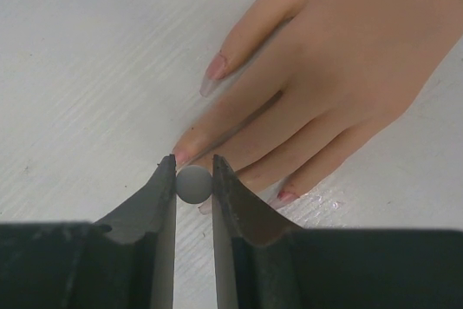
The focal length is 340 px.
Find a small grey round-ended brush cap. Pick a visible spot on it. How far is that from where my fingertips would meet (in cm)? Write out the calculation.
Where the fingertips would meet: pixel (195, 165), depth ~ 14.9 cm
Small grey round-ended brush cap: pixel (194, 177), depth ~ 13.2 cm
Forward = object depth - fingertip depth = 13.2 - 14.9 = -1.7 cm
Right of the fingertips ~ 0.0 cm
Down from the fingertips ~ 0.3 cm
Total distance = sqrt(forward**2 + right**2 + down**2) = sqrt((-1.7)**2 + 0.0**2 + 0.3**2) = 1.7 cm
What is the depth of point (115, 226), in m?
0.076
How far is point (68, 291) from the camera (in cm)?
3.1
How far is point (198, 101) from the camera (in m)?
0.190
